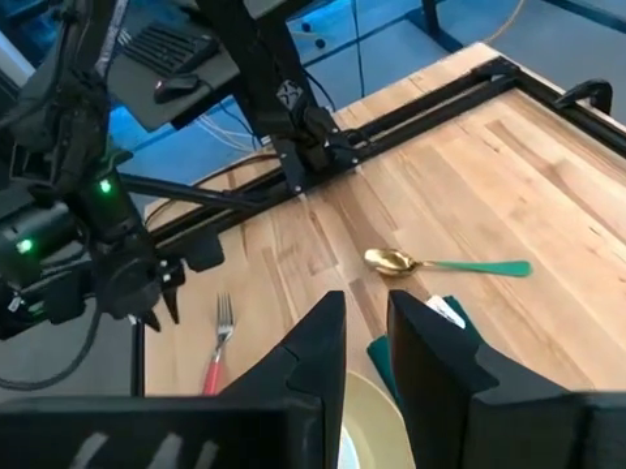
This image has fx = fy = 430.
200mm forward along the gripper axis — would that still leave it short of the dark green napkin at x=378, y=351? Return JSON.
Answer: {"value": true}
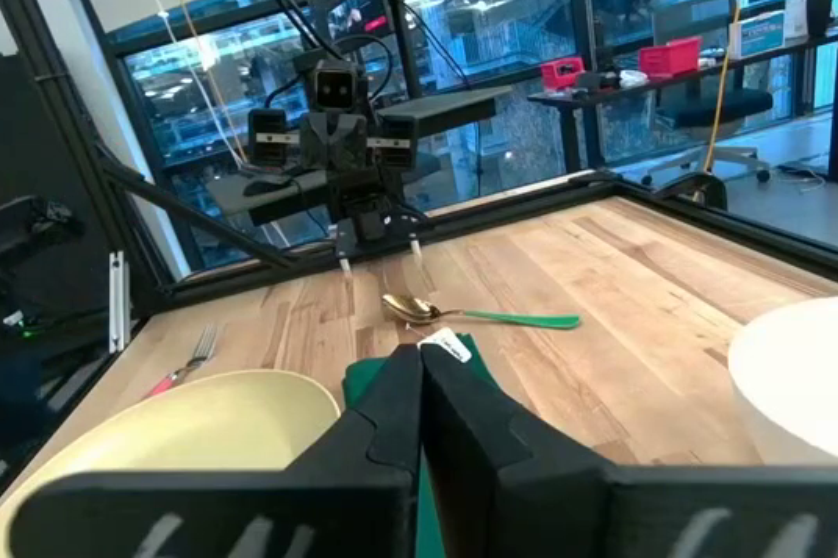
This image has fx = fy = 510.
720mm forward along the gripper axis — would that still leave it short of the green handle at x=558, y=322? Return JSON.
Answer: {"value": false}
